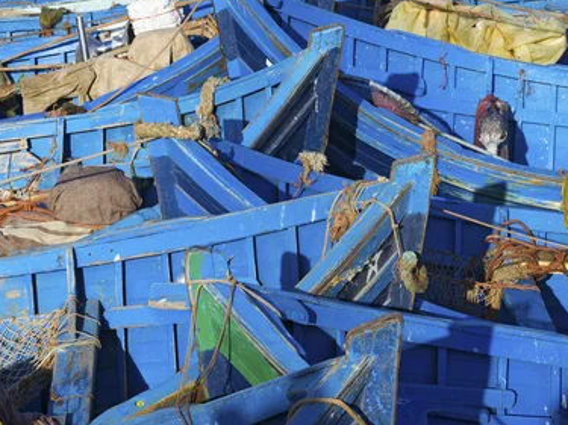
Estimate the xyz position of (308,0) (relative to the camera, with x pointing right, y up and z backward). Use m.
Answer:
(0.27, 2.35, -11.08)

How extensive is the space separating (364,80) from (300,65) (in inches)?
86.1

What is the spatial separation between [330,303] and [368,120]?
3453mm

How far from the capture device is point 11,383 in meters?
6.42

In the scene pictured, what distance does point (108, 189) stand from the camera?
773 cm

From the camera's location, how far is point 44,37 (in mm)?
11951

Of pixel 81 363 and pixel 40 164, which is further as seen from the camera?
pixel 40 164

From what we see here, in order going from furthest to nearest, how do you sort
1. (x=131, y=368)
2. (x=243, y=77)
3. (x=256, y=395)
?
(x=243, y=77) → (x=131, y=368) → (x=256, y=395)

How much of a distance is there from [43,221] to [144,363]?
164 centimetres

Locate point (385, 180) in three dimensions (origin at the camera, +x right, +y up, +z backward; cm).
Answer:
(61, 19, -604)

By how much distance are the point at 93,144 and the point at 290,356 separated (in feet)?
15.7

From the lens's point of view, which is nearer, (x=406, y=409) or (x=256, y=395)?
(x=256, y=395)

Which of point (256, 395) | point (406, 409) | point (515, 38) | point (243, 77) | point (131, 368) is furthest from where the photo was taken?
point (515, 38)

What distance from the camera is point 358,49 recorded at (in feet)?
35.0

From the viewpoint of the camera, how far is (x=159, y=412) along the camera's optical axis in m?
4.66

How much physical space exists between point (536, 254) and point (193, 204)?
94.2 inches

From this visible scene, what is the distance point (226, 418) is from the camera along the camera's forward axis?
14.9ft

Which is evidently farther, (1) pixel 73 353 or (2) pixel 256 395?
(1) pixel 73 353

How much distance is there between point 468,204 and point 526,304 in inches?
38.7

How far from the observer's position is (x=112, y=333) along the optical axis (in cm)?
671

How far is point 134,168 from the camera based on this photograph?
8.66 meters

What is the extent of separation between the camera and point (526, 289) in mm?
6731

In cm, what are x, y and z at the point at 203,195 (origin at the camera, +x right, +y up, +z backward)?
(-56, 12, -699)
